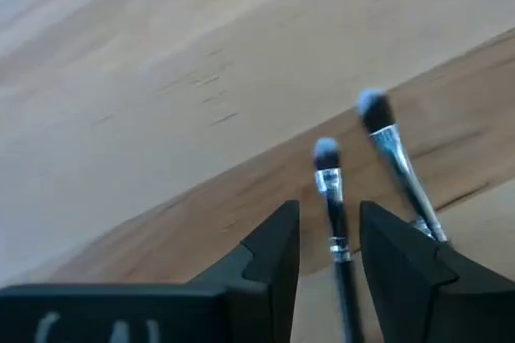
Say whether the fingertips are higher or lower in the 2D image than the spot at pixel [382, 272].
The fingertips are higher in the 2D image.
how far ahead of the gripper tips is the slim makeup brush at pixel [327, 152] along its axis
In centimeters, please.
I'd say 0.8 cm.
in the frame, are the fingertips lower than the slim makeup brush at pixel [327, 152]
Yes.
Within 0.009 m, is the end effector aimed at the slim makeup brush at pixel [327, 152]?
no
